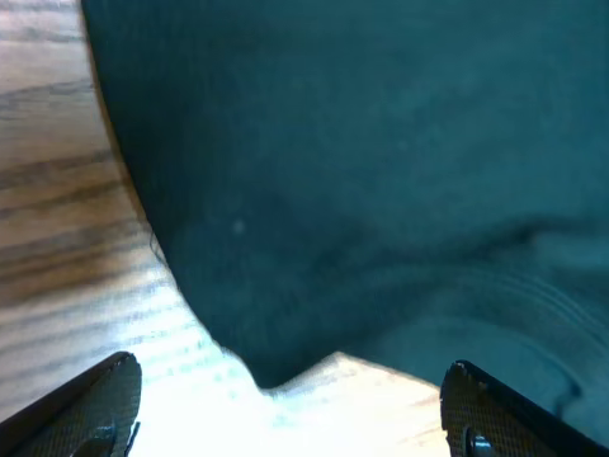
**Question:** Let me know the depth of pixel column 65, row 45. Report lengths in centimeters. Leave out the unit.
**Answer:** 10.2

**Question:** Let me know the depth of pixel column 152, row 331. Report lengths in centimeters. Leave out the unit.
**Answer:** 12.3

**Question:** Let me know the depth of pixel column 83, row 250. Report lengths in centimeters. Leave out the unit.
**Answer:** 11.2

**Question:** Let me know the depth of pixel column 294, row 375. Report lengths in centimeters. Leave out the unit.
**Answer:** 14.4

**Question:** Let me know the depth of pixel column 302, row 137. Report lengths in centimeters. Leave out the unit.
**Answer:** 13.0

**Question:** Let me know the depth of pixel column 477, row 203. Report lengths in centimeters. Leave out the unit.
**Answer:** 15.9

